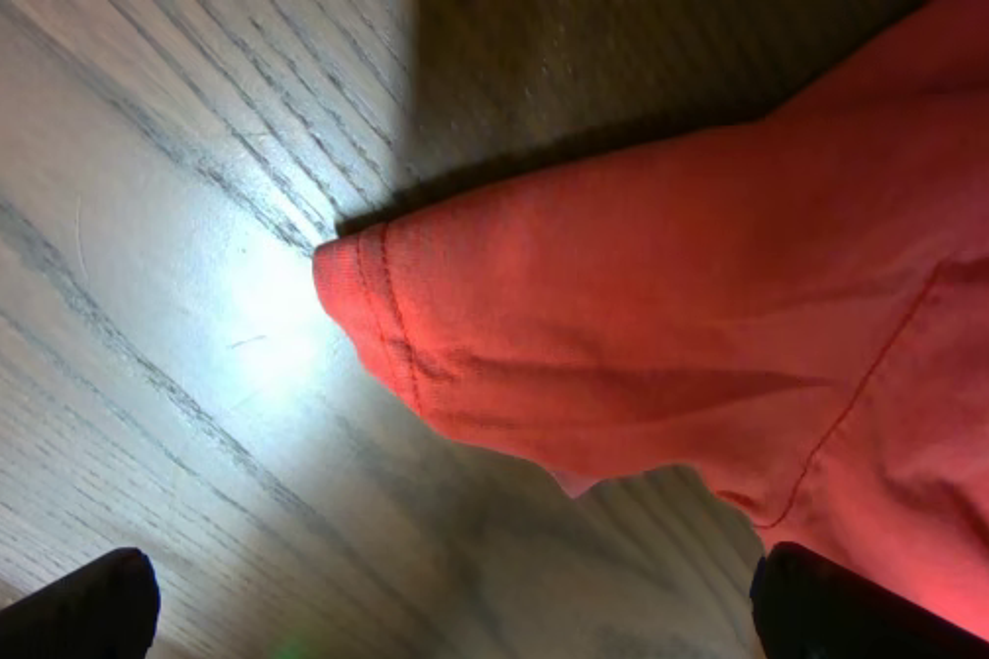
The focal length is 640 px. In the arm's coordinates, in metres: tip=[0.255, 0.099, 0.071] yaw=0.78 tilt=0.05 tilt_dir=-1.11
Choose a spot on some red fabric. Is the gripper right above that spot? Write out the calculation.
Red fabric: pixel (762, 301)
Where the gripper would land: (457, 330)
Error right in the image ≈ 0.076 m
Error up in the image ≈ 0.012 m
Image right, in the arm's axes = (cos(yaw), sin(yaw)) = (cos(0.78), sin(0.78)) = (0.711, 0.703)
Image up, in the arm's axes = (-sin(yaw), cos(yaw)) = (-0.703, 0.711)
Move = error right × image right + error up × image up = 0.076 × (0.711, 0.703) + 0.012 × (-0.703, 0.711) = (0.046, 0.062) m
Target = tip + move = (0.255, 0.099) + (0.046, 0.062) = (0.301, 0.161) m
Distance to move = √(0.046² + 0.062²) = 0.077 m
Lined up (within 0.02 m)? 0.077 ≥ 0.02, so no
